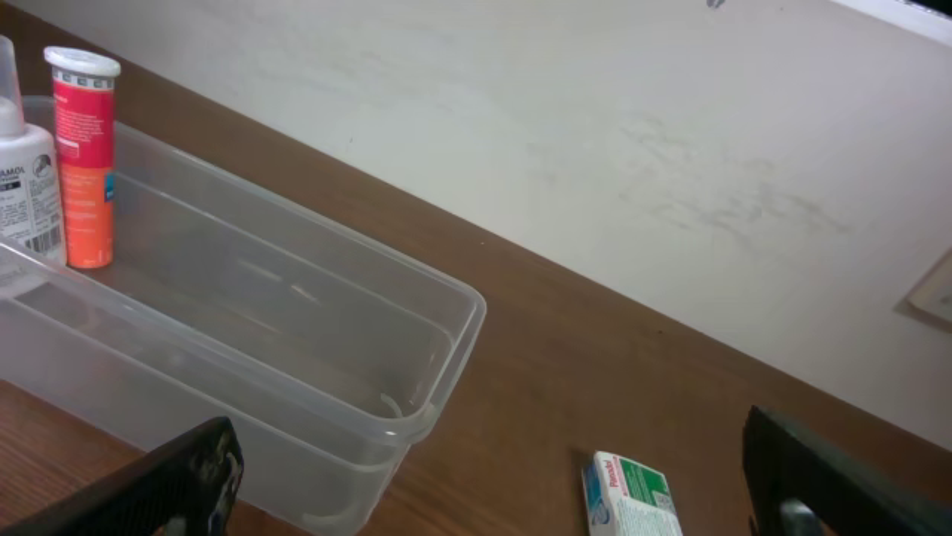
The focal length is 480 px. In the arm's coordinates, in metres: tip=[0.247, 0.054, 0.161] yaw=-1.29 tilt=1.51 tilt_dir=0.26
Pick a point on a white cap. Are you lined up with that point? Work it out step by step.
White cap: pixel (75, 60)
Going straight down, the gripper lands: below the image
Gap right in the image ≈ -0.228 m
Gap up in the image ≈ 0.224 m
Image right, in the arm's axes = (cos(yaw), sin(yaw)) = (cos(-1.29), sin(-1.29)) = (0.277, -0.961)
Image up, in the arm's axes = (-sin(yaw), cos(yaw)) = (0.961, 0.277)
Move = gap right × image right + gap up × image up = -0.228 × (0.277, -0.961) + 0.224 × (0.961, 0.277) = (0.152, 0.281) m
Goal = tip + move = (0.247, 0.054) + (0.152, 0.281) = (0.399, 0.335) m
Length of the move = √(0.152² + 0.281²) = 0.319 m
Lined up (within 0.02 m)? 0.319 ≥ 0.02, so no
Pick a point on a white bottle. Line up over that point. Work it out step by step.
White bottle: pixel (31, 207)
Going straight down, the gripper lands: below the image
Gap right in the image ≈ -0.228 m
Gap up in the image ≈ 0.188 m
Image right, in the arm's axes = (cos(yaw), sin(yaw)) = (cos(-1.29), sin(-1.29)) = (0.277, -0.961)
Image up, in the arm's axes = (-sin(yaw), cos(yaw)) = (0.961, 0.277)
Move = gap right × image right + gap up × image up = -0.228 × (0.277, -0.961) + 0.188 × (0.961, 0.277) = (0.118, 0.271) m
Goal = tip + move = (0.247, 0.054) + (0.118, 0.271) = (0.365, 0.325) m
Length of the move = √(0.118² + 0.271²) = 0.296 m
Lined up already (within 0.02 m)? 0.296 ≥ 0.02, so no
